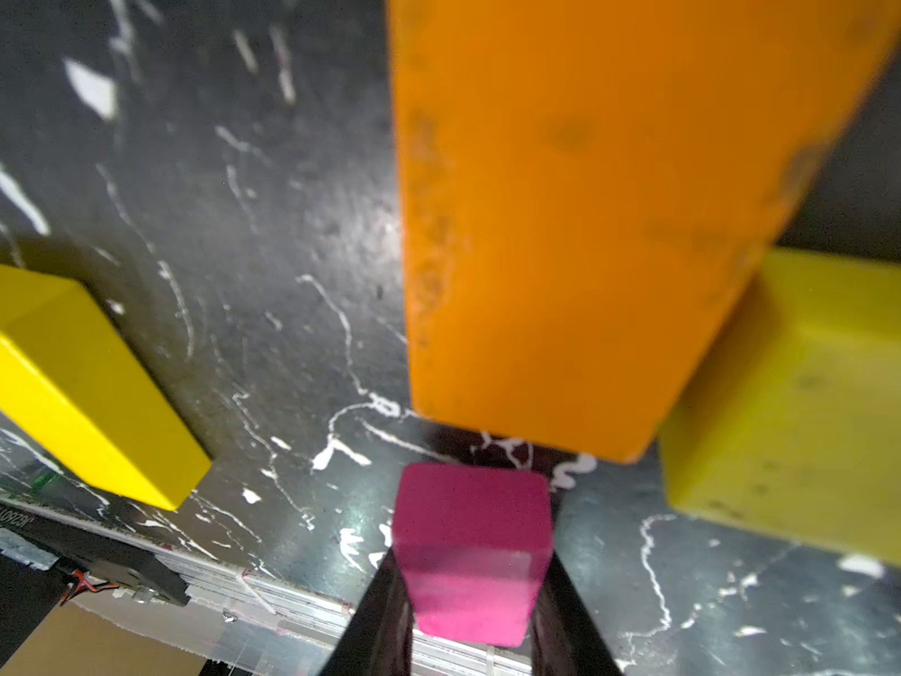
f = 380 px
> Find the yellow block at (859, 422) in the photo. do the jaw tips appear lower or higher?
Lower.
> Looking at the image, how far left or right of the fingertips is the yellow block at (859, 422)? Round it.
3 cm to the right.
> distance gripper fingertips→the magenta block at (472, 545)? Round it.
3 cm.
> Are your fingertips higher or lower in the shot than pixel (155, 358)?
Lower.
